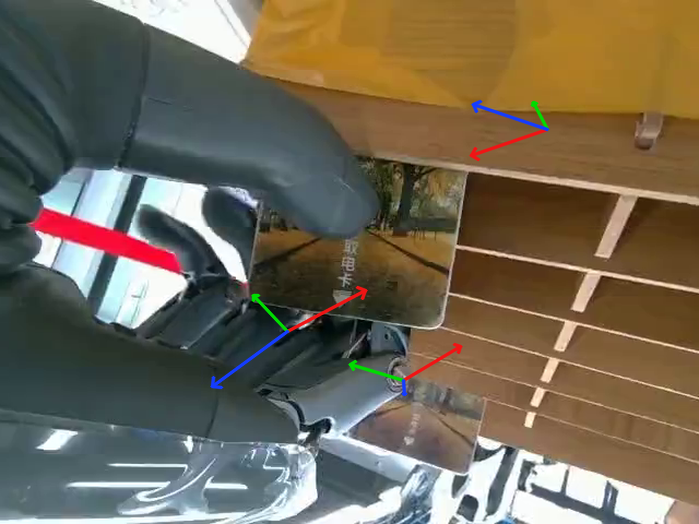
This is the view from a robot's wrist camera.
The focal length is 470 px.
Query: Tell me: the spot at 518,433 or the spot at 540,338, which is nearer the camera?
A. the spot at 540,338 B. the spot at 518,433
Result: A
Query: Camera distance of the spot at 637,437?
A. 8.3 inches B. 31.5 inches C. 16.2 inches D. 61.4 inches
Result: A
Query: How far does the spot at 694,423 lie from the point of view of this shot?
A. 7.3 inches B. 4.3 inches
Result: A
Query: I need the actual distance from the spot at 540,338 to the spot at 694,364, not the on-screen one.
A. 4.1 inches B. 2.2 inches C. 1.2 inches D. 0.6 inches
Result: B
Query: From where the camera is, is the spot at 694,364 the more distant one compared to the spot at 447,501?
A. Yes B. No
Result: B
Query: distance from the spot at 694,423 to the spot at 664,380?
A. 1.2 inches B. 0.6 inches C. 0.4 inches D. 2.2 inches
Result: A
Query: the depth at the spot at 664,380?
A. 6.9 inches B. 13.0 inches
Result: A
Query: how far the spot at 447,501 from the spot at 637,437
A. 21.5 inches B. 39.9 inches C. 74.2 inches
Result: C
